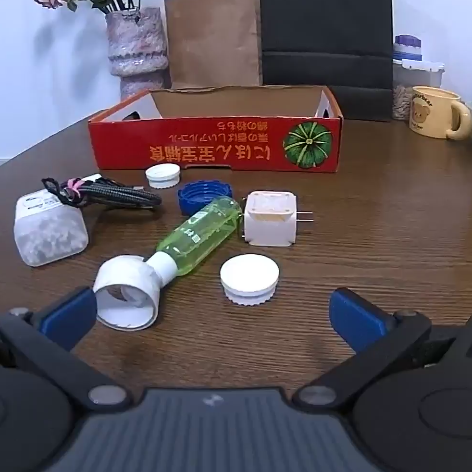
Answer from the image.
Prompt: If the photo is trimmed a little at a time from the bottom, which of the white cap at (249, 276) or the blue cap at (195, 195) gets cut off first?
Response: the white cap

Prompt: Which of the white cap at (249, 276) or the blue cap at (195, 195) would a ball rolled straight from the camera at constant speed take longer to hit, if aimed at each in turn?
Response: the blue cap

